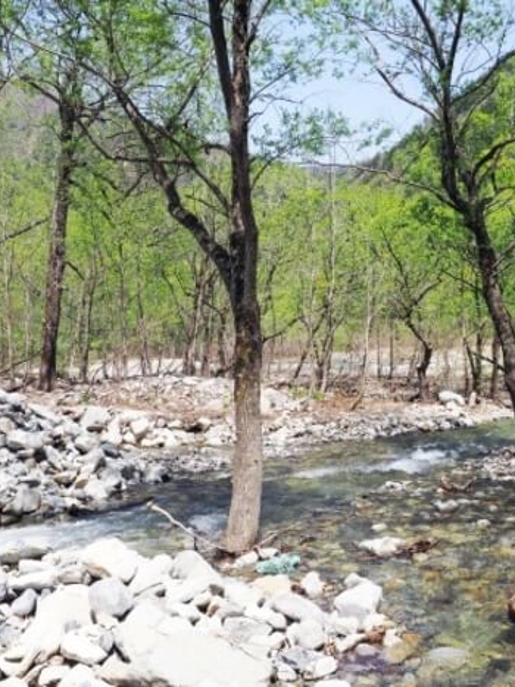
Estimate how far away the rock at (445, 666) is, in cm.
466.0
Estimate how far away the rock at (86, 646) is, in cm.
431.1
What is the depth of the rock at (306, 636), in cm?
486.3
